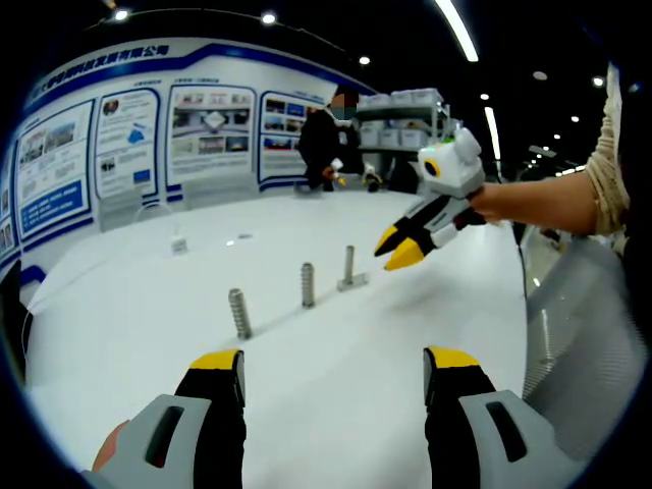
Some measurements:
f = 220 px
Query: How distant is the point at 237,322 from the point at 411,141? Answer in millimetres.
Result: 2776
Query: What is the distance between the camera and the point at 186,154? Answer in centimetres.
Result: 155.8
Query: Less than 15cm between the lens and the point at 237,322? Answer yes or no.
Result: No.
